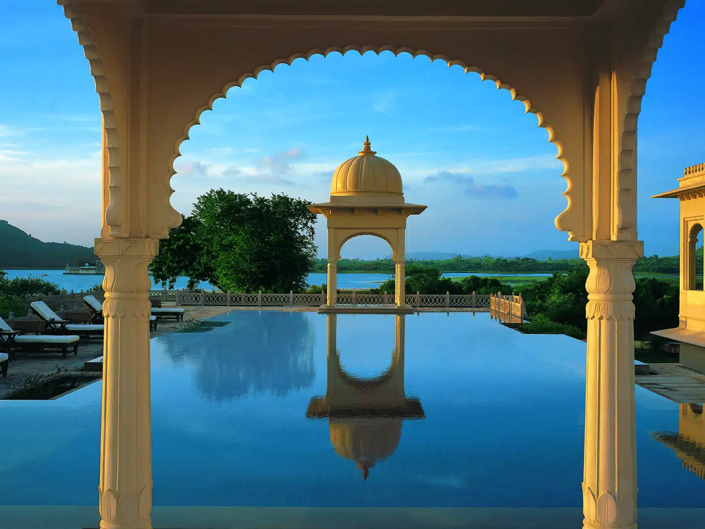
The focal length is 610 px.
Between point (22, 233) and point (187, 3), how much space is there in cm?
5951

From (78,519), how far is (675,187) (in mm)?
13891

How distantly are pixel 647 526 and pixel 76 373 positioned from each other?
884 centimetres

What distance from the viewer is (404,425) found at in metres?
6.62

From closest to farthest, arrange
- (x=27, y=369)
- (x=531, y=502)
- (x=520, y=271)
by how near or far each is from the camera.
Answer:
(x=531, y=502) < (x=27, y=369) < (x=520, y=271)

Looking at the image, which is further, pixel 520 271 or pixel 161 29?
pixel 520 271

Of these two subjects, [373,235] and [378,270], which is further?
[378,270]

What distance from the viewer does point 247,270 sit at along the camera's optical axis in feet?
88.0

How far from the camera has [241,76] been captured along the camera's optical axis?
3606 millimetres

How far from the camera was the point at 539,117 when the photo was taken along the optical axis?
11.9 feet

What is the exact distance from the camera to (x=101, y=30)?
3323mm

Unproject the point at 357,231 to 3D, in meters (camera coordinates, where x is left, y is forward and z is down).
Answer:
(-0.18, 20.17, -1.10)

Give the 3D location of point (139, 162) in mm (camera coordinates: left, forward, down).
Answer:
(1231, 3546, -591)

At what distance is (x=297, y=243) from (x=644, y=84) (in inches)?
992

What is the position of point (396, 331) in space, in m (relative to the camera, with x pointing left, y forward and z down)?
(-1.11, 15.48, 1.70)

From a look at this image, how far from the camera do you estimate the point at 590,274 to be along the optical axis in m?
3.61

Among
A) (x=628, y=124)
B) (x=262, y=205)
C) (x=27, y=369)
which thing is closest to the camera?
(x=628, y=124)

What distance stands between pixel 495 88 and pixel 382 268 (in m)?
49.7

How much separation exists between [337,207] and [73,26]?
16.6 meters

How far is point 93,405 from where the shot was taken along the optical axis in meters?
7.54

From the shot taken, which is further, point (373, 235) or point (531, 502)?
point (373, 235)

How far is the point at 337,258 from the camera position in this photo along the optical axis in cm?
2062

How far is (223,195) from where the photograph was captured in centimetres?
2759
